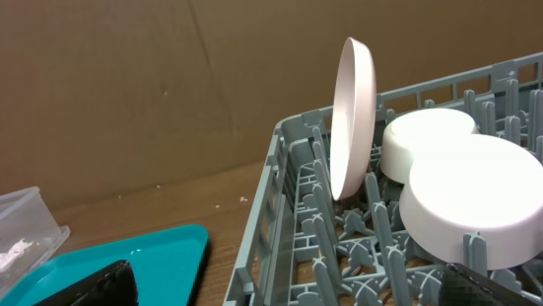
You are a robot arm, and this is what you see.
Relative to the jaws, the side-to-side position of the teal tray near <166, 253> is 17.4 cm to the left.
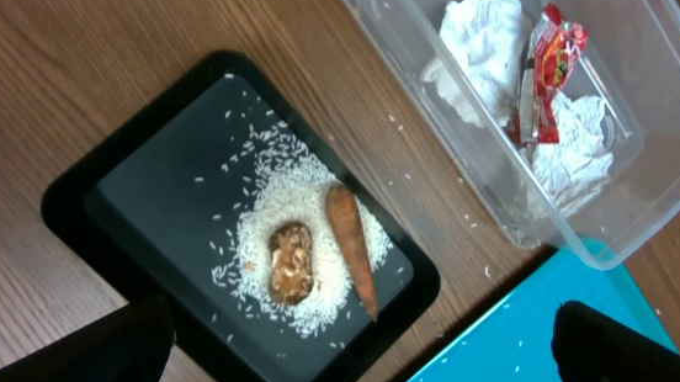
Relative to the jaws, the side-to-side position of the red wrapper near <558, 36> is 18.0 cm to the right.
